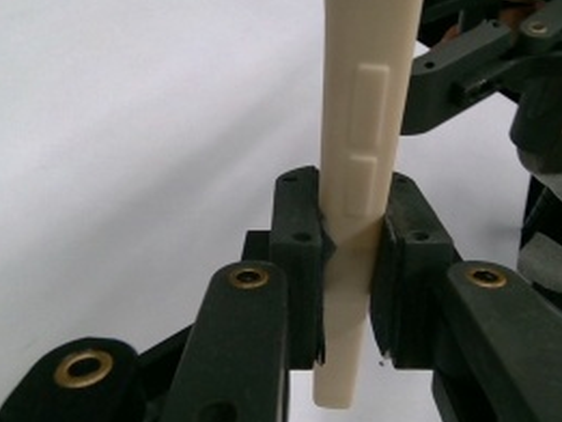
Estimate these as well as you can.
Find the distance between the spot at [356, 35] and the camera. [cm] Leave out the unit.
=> 7.1
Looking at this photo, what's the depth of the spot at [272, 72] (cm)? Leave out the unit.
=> 36.2
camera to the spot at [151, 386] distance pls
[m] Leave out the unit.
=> 0.068
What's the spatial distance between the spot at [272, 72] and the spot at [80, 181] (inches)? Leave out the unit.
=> 7.1
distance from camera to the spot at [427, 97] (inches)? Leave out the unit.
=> 5.9
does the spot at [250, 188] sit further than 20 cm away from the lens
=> yep
